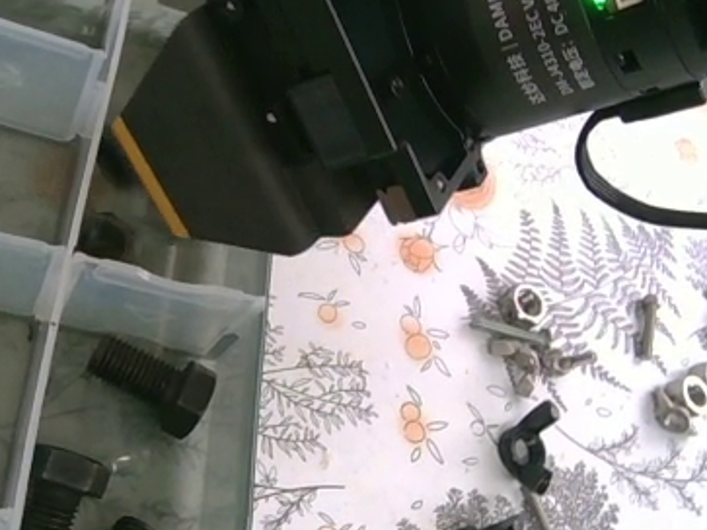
Compute the depth of point (275,328) in camera coordinates. Measure in inches. Round it.

12 in

Compute the depth of point (2,113) in camera coordinates. Measure in inches. Round it.

11 in

Compute the depth of point (408,188) in camera coordinates. Measure in inches. Round it.

7 in

Compute the depth of point (137,67) in camera coordinates. Measure in inches. Round it.

12 in

Compute the depth of point (193,341) in camera coordinates. Measure in inches. Round it.

10 in

Compute the depth of point (287,133) in camera coordinates. Measure in inches. Round it.

7 in

Camera-to-point (150,141) range? Measure in inches. Round it.

7 in

